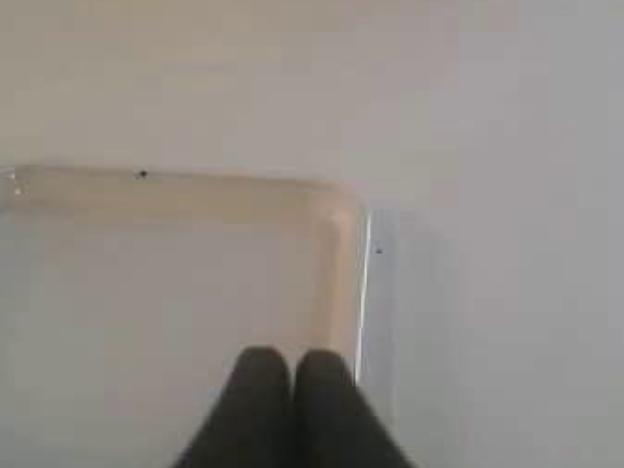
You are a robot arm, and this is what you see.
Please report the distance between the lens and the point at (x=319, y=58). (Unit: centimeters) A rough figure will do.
51 cm
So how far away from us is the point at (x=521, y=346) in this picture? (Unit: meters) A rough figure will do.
0.33 m
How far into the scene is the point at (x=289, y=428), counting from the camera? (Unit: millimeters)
97 mm
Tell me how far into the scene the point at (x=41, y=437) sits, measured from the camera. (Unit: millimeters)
309 mm
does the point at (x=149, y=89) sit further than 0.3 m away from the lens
yes
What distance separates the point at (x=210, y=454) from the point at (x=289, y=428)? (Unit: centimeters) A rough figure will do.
1 cm
